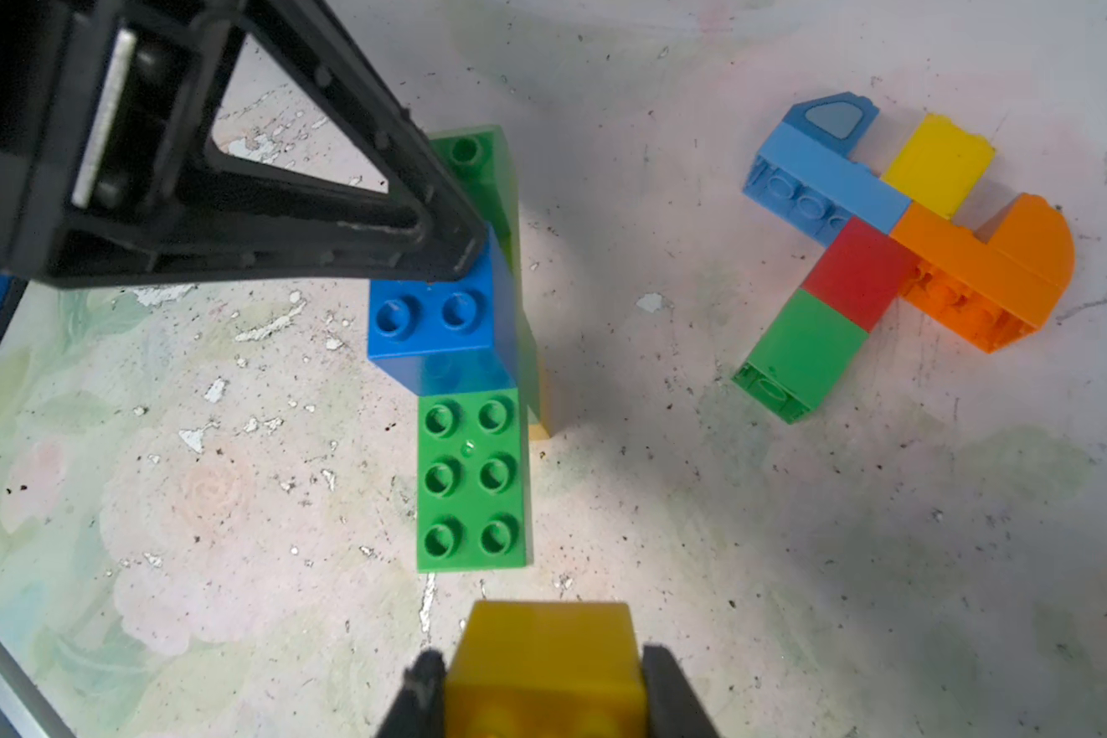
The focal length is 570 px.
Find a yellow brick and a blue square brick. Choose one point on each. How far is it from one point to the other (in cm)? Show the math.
Yellow brick: at (944, 159), depth ≈ 24.6 cm
Blue square brick: at (816, 188), depth ≈ 25.1 cm
Gap across the image ≈ 5.4 cm
Depth gap = 25.1 − 24.6 = 0.5 cm
Straight-line distance = √(gap across the image² + depth gap²) = √(5.4² + 0.5²) = 5.4 cm
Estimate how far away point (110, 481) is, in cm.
28.7
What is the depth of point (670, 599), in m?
0.24
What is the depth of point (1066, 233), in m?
0.23
